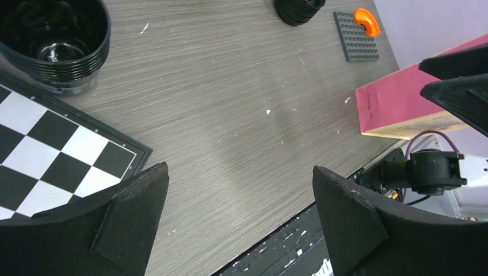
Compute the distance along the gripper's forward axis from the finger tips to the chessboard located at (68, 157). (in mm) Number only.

81

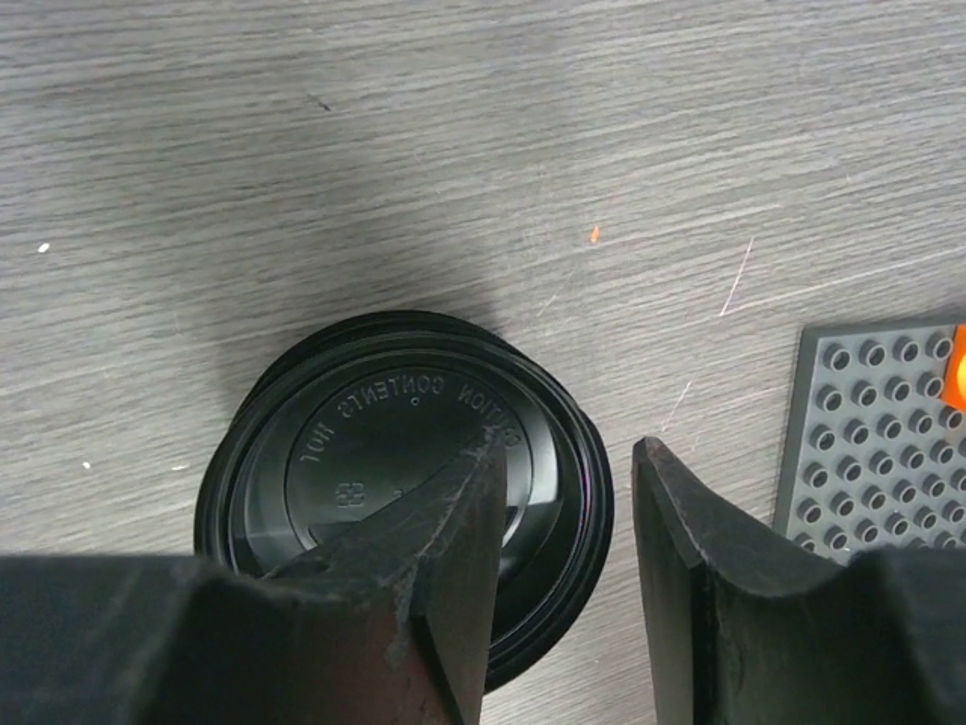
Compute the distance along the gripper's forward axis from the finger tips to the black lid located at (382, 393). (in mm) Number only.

10

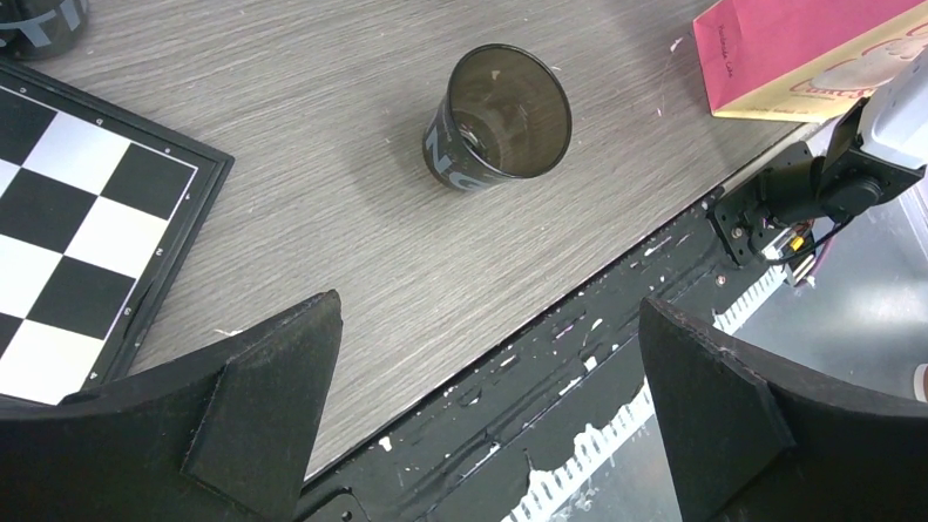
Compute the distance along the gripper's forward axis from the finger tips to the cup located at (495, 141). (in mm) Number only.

228

